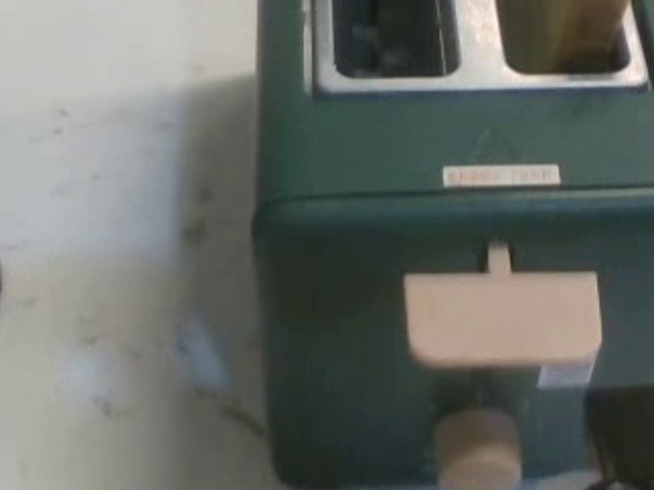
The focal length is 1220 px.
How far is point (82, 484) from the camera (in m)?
0.431
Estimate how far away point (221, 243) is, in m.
0.498
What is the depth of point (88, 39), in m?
0.565
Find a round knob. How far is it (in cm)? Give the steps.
Location: (476, 440)
Edges: (436, 452), (519, 452)
Span in the image = 519 − 436 = 83 px
Physical span ≈ 2.7 cm
Depth = focal length × physical span / span in the image = 1220 × 2.7 / 83 = 39.7 cm
